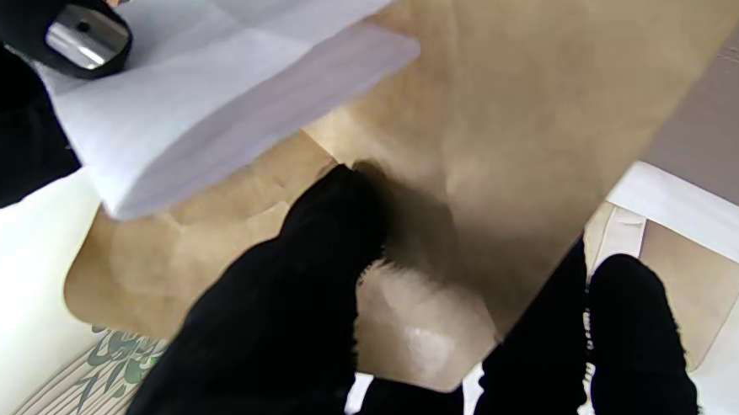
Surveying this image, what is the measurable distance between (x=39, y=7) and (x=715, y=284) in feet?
1.54

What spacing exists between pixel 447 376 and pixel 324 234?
51 millimetres

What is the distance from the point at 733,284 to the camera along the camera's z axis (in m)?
0.37

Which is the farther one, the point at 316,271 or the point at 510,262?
the point at 510,262

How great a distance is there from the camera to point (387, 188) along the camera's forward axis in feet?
0.38

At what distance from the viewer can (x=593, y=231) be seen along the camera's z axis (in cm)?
44.5

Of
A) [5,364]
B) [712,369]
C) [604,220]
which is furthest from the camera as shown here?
[5,364]

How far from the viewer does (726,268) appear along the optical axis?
0.38 metres

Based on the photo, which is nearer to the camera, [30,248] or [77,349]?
[77,349]

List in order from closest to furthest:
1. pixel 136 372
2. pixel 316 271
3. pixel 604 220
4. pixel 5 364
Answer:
pixel 316 271, pixel 604 220, pixel 136 372, pixel 5 364

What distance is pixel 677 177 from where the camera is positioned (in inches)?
17.15

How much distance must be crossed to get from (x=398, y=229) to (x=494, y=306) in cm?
2.9

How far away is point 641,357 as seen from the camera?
95 millimetres

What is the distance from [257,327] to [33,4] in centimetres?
9.5

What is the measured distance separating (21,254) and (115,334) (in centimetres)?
37.9

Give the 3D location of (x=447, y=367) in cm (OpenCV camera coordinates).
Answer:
(1.9, 3.9, 11.0)

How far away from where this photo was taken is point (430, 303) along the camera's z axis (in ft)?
0.36

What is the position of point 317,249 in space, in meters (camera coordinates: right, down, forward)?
(-0.009, 0.008, 0.084)

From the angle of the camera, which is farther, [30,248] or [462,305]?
[30,248]

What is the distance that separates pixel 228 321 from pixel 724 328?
0.43 meters

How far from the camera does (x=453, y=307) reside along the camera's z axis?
10.8cm

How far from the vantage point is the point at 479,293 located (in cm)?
10.5

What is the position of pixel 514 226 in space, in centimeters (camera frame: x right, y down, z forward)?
(3.4, 0.4, 10.5)
